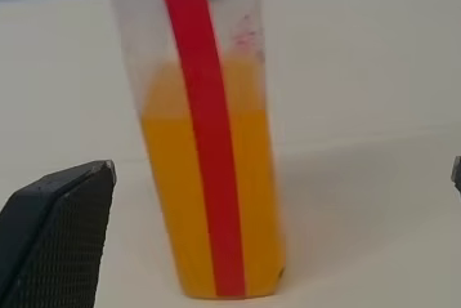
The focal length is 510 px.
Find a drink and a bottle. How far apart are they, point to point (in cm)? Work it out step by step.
Drink: pixel (213, 182), depth ~ 17.0 cm
Bottle: pixel (200, 80), depth ~ 15.2 cm
Gap across the image ~ 3.2 cm
Depth gap = 17.0 - 15.2 = 1.8 cm
Total distance = sqrt(gap across the image**2 + depth gap**2) = sqrt(3.2**2 + 1.8**2) = 3.7 cm
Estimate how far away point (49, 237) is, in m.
0.07
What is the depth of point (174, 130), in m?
0.16
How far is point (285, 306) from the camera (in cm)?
19.2
